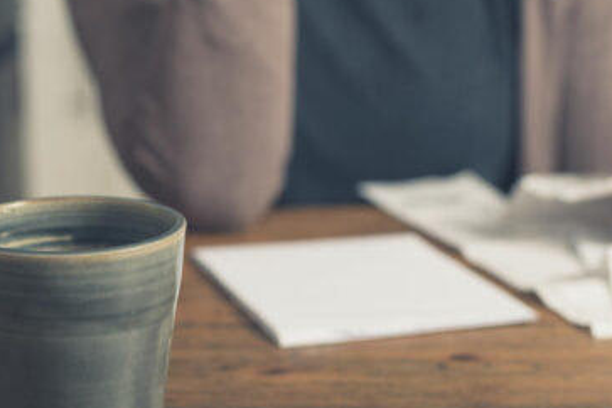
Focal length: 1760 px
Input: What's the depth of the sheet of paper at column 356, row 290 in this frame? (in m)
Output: About 1.03m from the camera.
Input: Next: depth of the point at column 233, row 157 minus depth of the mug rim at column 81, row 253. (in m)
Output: 0.59m farther.
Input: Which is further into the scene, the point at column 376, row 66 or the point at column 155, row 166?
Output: The point at column 376, row 66 is further away.
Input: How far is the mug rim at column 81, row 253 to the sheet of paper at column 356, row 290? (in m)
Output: That's roughly 0.35m.
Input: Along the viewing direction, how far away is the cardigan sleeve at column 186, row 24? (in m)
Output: Around 1.33m.
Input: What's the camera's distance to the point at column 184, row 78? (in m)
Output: Depth: 1.32m.
